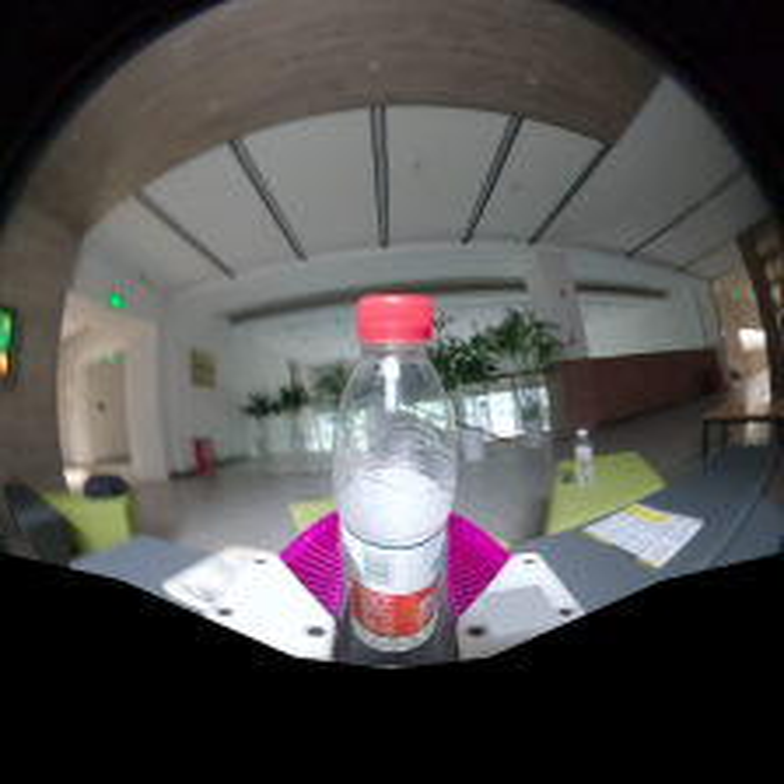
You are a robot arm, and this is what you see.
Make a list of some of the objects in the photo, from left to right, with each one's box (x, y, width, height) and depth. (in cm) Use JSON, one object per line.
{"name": "framed wall picture", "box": [192, 350, 25, 38], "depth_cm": 505.8}
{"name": "red box", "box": [192, 438, 22, 34], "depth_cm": 453.1}
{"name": "green potted plant", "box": [242, 388, 38, 67], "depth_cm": 624.0}
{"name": "green potted plant", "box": [276, 382, 36, 73], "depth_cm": 611.0}

